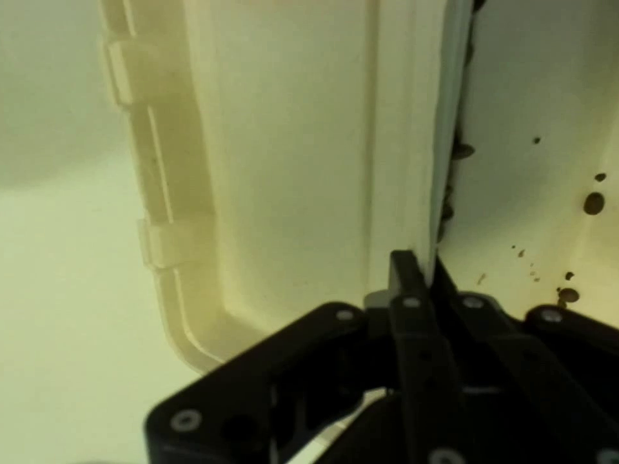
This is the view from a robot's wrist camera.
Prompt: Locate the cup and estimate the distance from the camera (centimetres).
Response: Not in frame

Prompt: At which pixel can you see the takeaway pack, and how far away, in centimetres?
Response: x=292, y=161, 21cm

